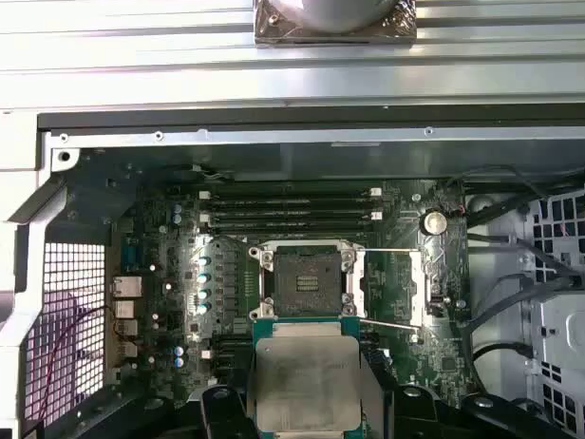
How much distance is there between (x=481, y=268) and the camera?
347mm

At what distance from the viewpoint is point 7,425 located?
0.182m

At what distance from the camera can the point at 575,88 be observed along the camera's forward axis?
363 mm

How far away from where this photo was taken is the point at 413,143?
19.7 centimetres

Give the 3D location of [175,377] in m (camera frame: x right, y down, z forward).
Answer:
(-0.103, 0.138, 0.326)

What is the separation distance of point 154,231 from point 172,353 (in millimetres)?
108

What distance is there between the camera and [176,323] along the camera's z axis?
0.328 meters

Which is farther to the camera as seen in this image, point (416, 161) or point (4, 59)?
point (4, 59)

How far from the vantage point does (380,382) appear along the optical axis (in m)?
0.120

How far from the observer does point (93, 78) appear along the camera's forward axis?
373 mm

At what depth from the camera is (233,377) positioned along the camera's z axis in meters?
0.128

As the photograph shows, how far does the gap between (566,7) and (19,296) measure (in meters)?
0.518

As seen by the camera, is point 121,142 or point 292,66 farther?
point 292,66

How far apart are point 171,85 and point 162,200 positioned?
121 mm

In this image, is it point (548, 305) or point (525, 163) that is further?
point (525, 163)

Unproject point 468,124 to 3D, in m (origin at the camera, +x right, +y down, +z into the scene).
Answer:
(0.089, -0.048, 0.191)

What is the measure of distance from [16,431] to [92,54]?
0.340 m
